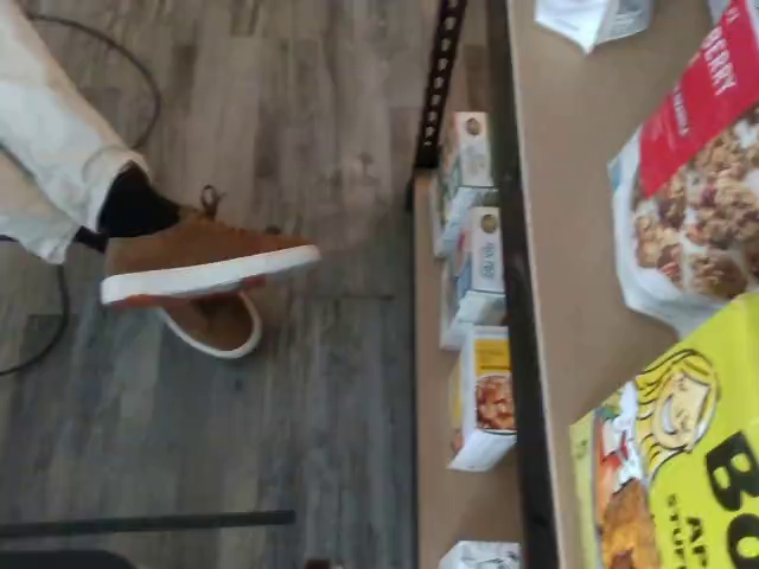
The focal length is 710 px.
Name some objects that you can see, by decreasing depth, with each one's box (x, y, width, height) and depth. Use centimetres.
- brown shoe: [158, 293, 104, 66], 108.9 cm
- brown shoe: [101, 197, 219, 108], 101.0 cm
- white food box: [429, 113, 68, 144], 95.4 cm
- white food box: [440, 207, 66, 143], 89.7 cm
- white food box: [448, 325, 69, 147], 83.1 cm
- red and white granola bag: [608, 0, 151, 335], 33.6 cm
- yellow food box: [570, 294, 189, 275], 25.4 cm

